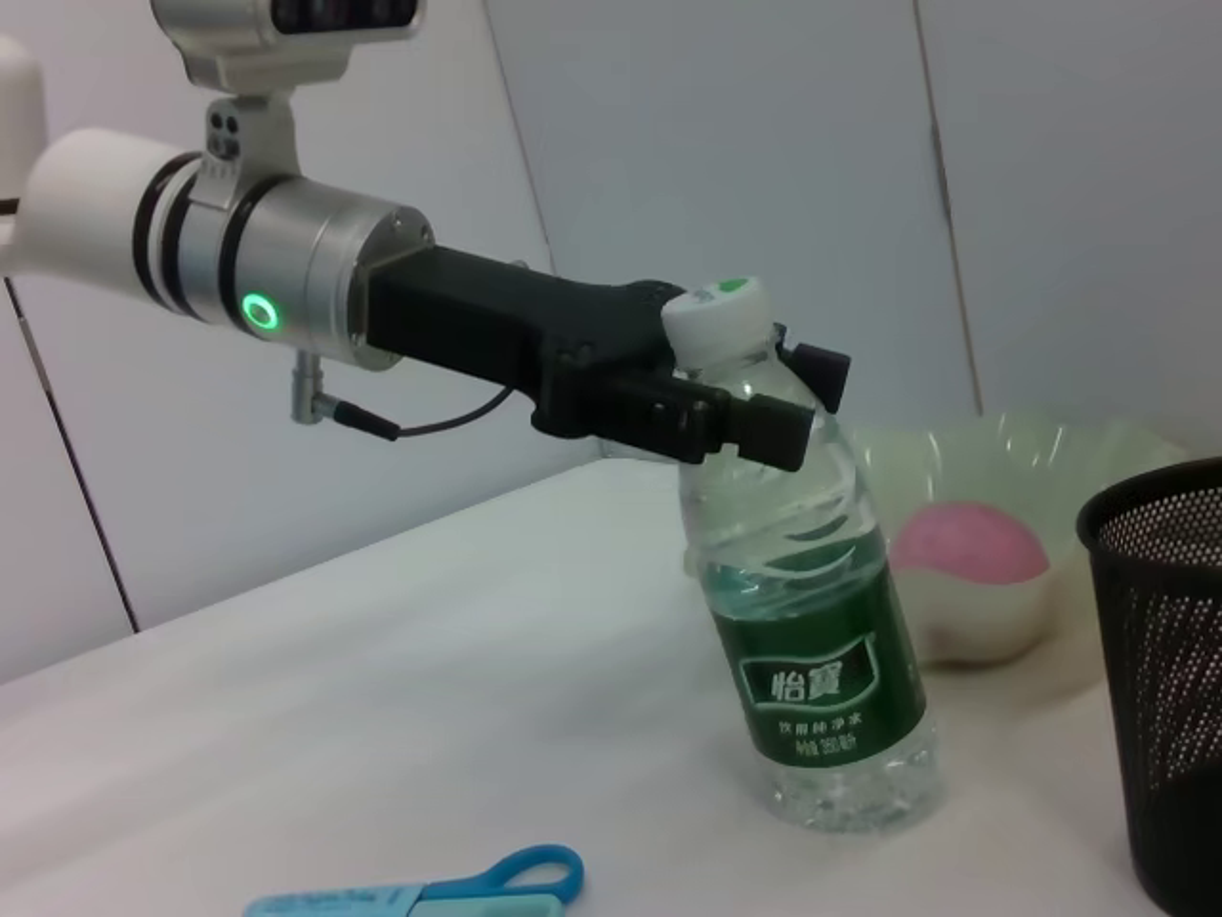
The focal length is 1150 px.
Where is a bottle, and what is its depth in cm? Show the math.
Pixel: (787, 549)
Edge pixels: (695, 293), (883, 828)
Apparent span = sqrt((883 - 695)^2 + (828 - 293)^2) = 567 px
Actual span ≈ 18.2 cm
Depth = focal length * actual span / apparent span = 1150 * 18.2 / 567 = 36.9 cm
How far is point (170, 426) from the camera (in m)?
0.811
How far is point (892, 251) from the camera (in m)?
0.633
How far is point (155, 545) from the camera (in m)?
0.816
